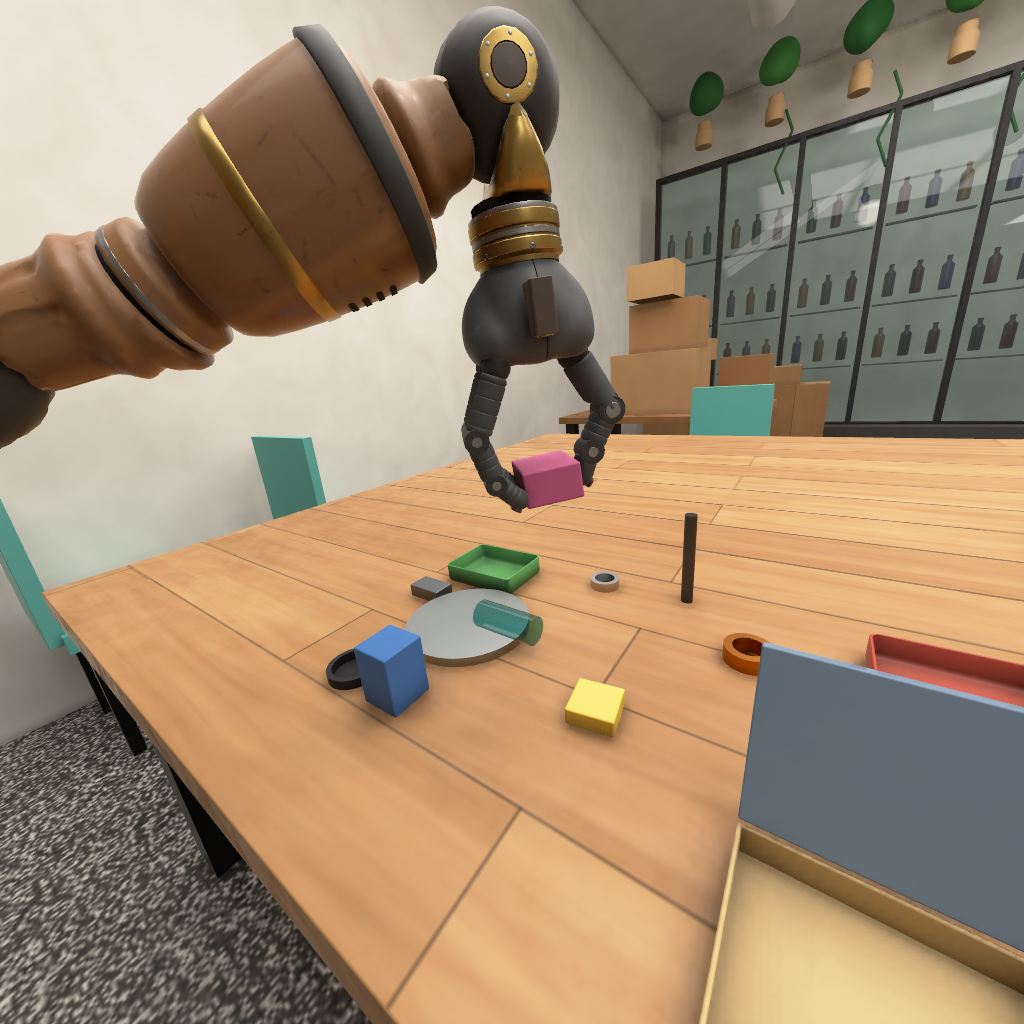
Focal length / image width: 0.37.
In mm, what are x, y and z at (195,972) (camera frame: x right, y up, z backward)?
(-636, -925, -848)

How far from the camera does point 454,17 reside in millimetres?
2697

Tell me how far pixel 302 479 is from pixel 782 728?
6.115ft

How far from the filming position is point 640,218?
550.7 cm

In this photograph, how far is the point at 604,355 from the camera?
5.097 metres

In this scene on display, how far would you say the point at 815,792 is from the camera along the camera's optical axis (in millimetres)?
263

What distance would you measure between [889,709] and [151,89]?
8.809 feet

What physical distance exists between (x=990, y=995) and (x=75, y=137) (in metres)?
2.632

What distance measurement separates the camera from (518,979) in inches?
9.48

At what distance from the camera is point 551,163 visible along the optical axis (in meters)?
3.746

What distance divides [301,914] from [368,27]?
3515mm

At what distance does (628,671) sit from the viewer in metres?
0.474

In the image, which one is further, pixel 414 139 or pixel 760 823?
pixel 760 823

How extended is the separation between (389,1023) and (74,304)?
0.416m

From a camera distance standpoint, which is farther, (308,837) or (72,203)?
(72,203)

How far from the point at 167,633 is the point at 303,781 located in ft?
1.396

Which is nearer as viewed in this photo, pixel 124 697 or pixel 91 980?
pixel 124 697

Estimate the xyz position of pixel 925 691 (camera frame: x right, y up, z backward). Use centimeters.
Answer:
(23.2, -10.1, -23.7)

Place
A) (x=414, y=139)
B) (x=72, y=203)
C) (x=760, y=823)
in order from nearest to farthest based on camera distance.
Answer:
(x=414, y=139) → (x=760, y=823) → (x=72, y=203)

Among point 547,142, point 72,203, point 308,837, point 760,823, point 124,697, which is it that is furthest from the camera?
point 72,203

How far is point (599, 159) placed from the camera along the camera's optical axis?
14.574 feet

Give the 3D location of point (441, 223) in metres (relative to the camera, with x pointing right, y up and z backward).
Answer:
(-0.469, 1.918, -2.806)

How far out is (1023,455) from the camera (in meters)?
1.159
